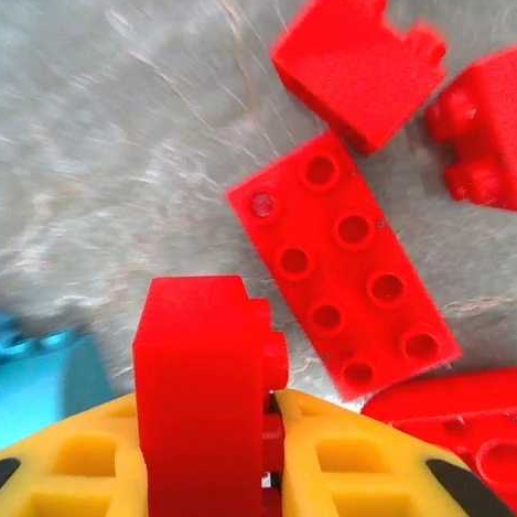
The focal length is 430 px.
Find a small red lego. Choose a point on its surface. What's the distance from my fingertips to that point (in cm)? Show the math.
Where the fingertips would meet: at (222, 410), depth ≈ 9.3 cm
Small red lego: at (362, 75), depth ≈ 8.8 cm
Forward = object depth − fingertip depth = 8.8 − 9.3 = -0.5 cm
Right of the fingertips ≈ 2.9 cm
Down from the fingertips ≈ -7.1 cm
Total distance = √(forward² + right² + down²) = √((-0.5)² + 2.9² + (-7.1)²) = 7.7 cm
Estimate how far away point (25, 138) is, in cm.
14.5
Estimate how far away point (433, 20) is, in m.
0.110
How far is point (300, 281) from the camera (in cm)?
11.0
